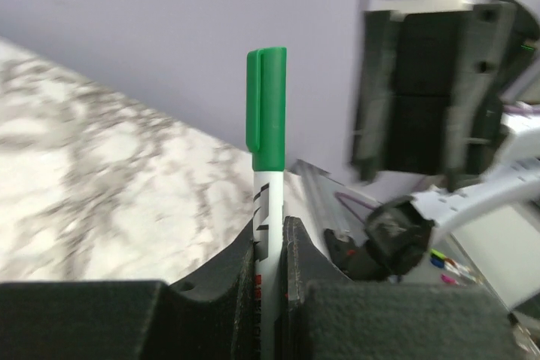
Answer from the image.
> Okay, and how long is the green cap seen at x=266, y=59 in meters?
My estimate is 0.039 m.
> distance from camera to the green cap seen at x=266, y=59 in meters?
About 0.105 m from the camera.
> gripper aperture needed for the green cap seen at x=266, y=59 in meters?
0.013 m wide.
